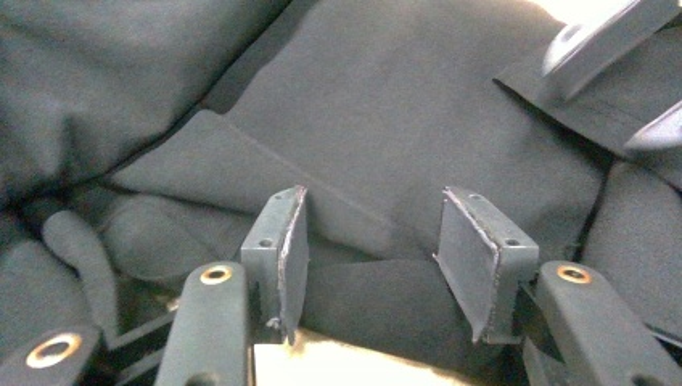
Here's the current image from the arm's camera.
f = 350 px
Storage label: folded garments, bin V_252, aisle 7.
camera to the cloth at pixel column 386, row 105 distance pls
=> The cloth at pixel column 386, row 105 appears at a camera distance of 135 mm.
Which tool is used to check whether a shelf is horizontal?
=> A spirit level
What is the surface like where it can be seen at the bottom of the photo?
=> The visible surface is pale and brightly lit.
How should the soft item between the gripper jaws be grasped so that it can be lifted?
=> Pinch a fold gently
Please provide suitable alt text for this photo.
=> Two open gripper jaws are positioned over rumpled dark fabric.
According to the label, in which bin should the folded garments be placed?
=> V_252
Of the surface at column 177, row 73 and the surface at column 359, row 277, which lies nearer to the camera?
=> Between the surface at column 359, row 277 and the surface at column 177, row 73, the nearer to the camera turns out to be the surface at column 359, row 277.
